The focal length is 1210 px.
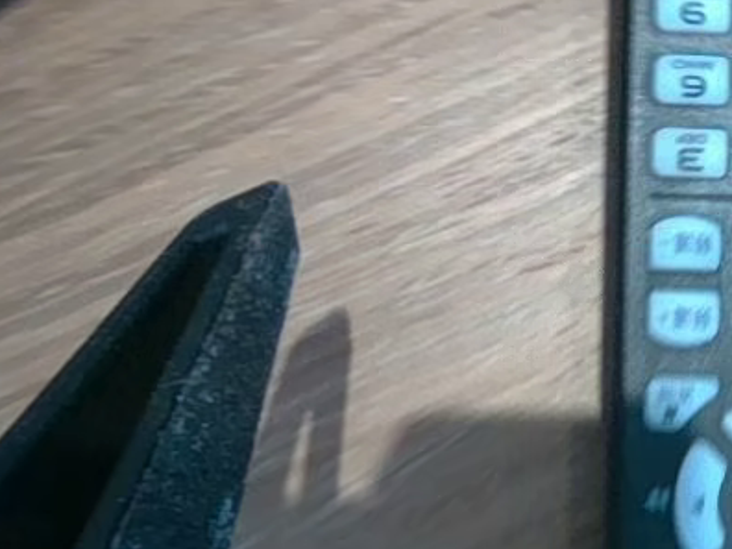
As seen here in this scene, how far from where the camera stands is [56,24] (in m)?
0.219

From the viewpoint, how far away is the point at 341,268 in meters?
0.212

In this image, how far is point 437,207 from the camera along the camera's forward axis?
0.690 ft

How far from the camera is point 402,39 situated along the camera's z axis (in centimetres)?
21.1

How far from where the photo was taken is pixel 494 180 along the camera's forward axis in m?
0.209

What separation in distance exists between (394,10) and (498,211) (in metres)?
0.039

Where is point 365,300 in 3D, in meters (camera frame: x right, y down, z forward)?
(0.001, 0.004, 0.212)

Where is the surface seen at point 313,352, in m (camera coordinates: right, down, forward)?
(-0.008, 0.013, 0.213)

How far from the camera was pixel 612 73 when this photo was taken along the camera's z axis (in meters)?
0.206

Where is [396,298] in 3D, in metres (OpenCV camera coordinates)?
(0.006, 0.004, 0.211)

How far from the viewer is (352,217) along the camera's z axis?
212mm

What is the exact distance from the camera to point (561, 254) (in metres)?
0.208

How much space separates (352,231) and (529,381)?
4.0 cm

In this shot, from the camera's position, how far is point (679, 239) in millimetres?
176
